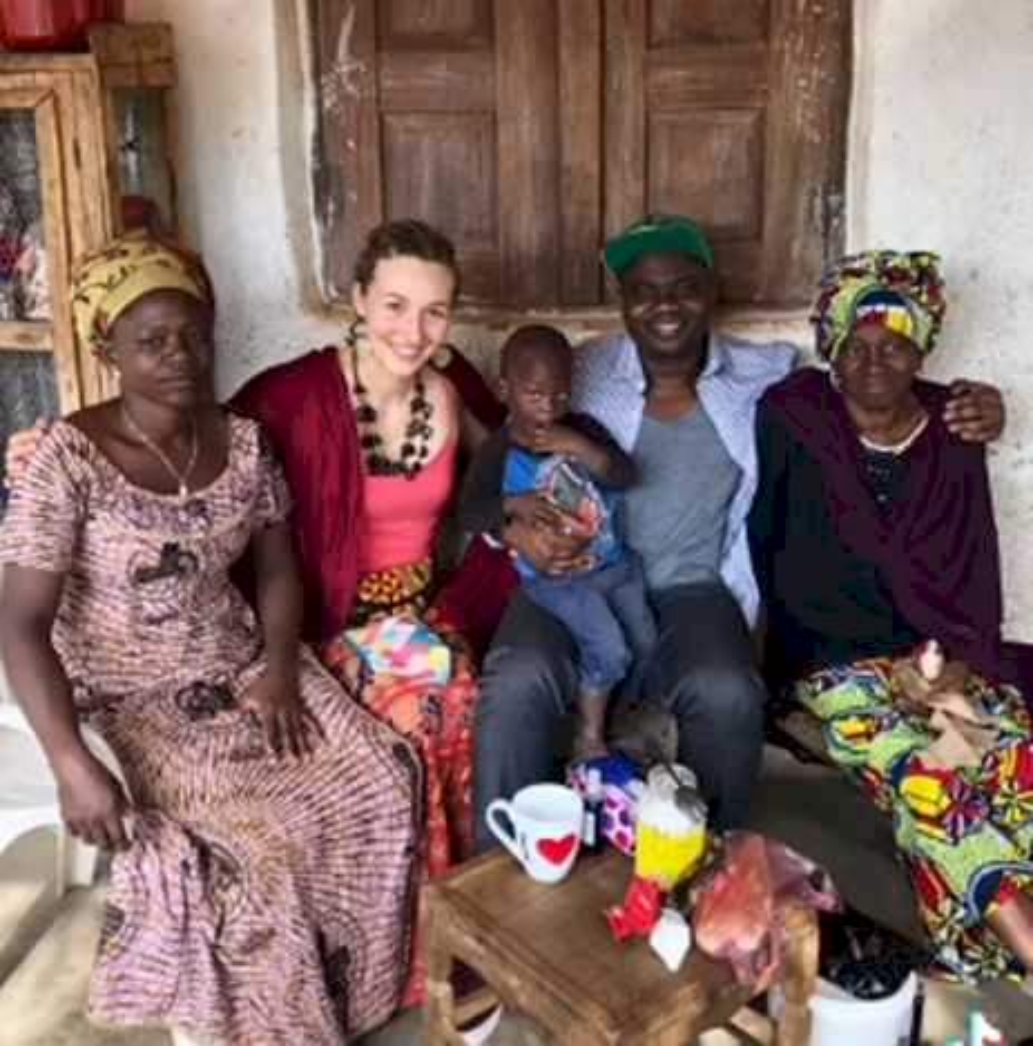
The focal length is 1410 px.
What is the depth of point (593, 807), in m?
1.90
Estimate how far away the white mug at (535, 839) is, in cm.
180.3
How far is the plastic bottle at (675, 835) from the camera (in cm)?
173.7
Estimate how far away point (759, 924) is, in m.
1.71
